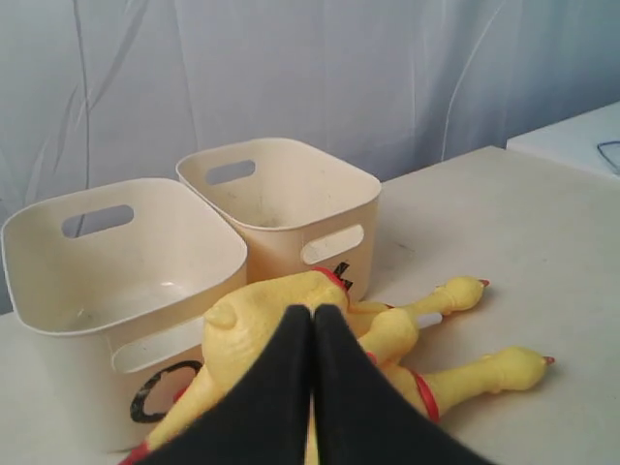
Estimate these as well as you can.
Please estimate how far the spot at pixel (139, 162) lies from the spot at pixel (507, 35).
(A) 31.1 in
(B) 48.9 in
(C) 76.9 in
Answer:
A
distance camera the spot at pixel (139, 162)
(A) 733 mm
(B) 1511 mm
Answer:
A
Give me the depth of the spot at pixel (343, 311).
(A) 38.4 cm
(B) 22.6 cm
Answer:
A
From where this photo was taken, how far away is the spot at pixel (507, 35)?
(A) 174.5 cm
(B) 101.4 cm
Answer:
B
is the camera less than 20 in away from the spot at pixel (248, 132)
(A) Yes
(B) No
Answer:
B
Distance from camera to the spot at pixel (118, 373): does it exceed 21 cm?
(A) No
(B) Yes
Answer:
B
